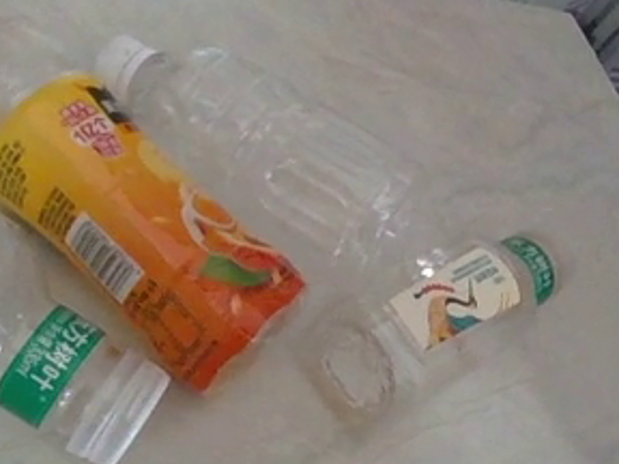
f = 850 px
Hit the green label @ (x=46, y=366) from its left side, as seen in the image: would it move toward the picture's middle? yes
Which word wrongly describes where the small green-capped bottle @ (x=450, y=308) is relative to the green label @ (x=46, y=366), left or right? left
Putting the small green-capped bottle @ (x=450, y=308) into the spot the orange-labelled bottle @ (x=134, y=237) currently occupies means moving it which way in the image, left or right? left
